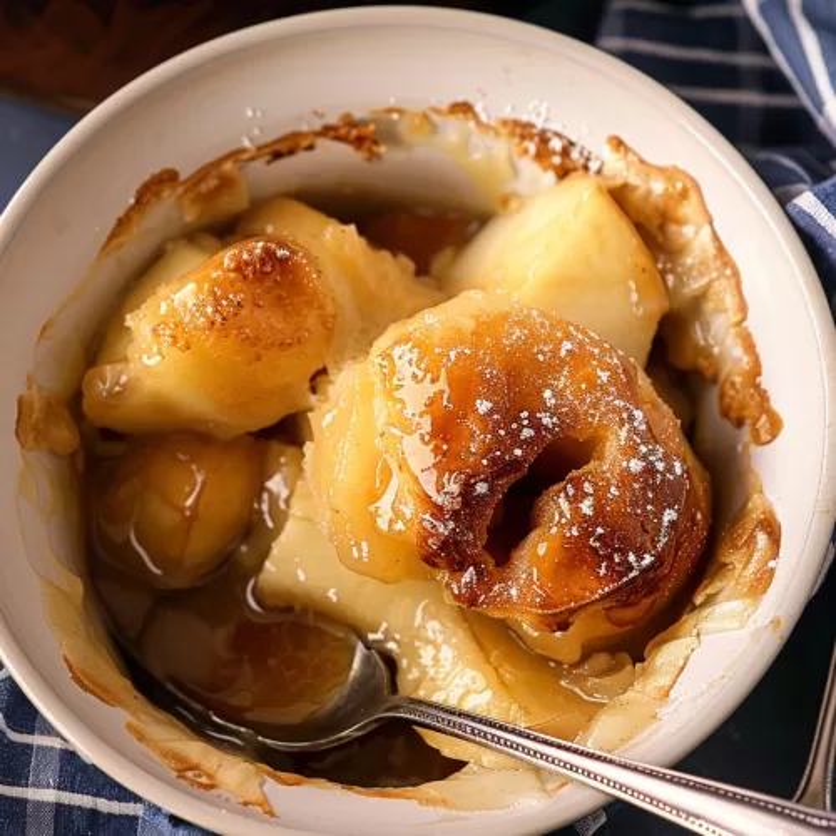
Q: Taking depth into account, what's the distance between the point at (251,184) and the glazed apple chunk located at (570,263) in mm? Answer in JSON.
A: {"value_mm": 64}
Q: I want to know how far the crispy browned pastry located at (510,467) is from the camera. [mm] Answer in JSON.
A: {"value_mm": 305}
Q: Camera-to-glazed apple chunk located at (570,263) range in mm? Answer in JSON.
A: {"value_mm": 332}
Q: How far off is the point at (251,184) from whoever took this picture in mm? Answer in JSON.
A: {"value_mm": 344}
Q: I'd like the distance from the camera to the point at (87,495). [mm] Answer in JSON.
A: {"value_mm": 343}
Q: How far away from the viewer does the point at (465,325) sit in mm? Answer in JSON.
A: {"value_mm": 311}
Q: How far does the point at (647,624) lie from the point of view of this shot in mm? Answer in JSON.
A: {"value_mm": 333}
